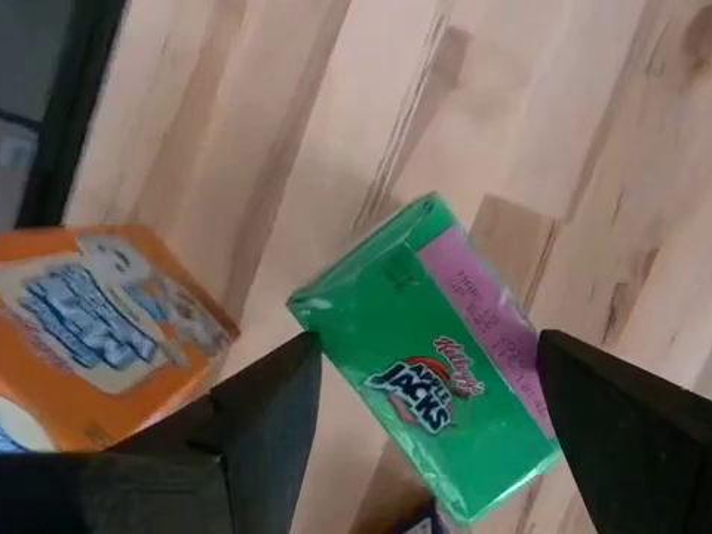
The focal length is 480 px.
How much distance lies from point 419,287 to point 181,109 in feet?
0.565

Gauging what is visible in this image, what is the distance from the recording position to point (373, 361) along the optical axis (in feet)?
0.358

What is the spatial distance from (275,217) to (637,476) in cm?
19.0

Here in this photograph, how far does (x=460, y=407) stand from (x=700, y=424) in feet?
0.180

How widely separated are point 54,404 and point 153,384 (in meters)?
0.037

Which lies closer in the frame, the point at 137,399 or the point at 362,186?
the point at 137,399

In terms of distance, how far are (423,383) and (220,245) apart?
0.506 ft

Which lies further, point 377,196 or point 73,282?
point 377,196

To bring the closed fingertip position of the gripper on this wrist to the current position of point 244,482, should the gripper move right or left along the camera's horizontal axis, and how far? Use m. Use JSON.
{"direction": "left", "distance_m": 0.033}

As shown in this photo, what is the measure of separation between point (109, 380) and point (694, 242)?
24.8cm

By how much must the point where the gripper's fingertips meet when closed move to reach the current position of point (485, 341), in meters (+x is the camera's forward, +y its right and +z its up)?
(0.000, 0.011, 0.001)

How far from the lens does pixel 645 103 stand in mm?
211

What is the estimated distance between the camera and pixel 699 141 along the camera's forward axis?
8.30 inches

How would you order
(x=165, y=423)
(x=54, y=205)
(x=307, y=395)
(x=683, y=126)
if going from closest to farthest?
(x=165, y=423), (x=307, y=395), (x=683, y=126), (x=54, y=205)

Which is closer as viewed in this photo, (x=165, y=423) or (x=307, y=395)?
(x=165, y=423)

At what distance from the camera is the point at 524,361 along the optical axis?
10.9 centimetres

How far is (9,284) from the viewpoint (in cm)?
14.3

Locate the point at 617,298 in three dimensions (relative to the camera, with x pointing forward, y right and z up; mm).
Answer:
(223, 126, -15)

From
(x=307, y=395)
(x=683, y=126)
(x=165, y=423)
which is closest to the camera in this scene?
(x=165, y=423)

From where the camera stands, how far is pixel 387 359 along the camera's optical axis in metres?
0.109

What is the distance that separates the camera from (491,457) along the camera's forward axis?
11.0 centimetres

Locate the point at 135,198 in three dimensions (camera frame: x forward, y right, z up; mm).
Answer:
(236, -104, 33)

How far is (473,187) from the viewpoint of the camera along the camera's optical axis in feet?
0.728

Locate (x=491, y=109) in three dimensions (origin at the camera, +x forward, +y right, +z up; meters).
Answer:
(0.217, 0.063, 0.073)

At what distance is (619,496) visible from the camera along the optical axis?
0.072 meters

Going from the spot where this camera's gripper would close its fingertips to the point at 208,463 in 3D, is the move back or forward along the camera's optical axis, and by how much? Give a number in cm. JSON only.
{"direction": "back", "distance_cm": 5.2}

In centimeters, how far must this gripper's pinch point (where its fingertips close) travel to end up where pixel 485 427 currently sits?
2.2
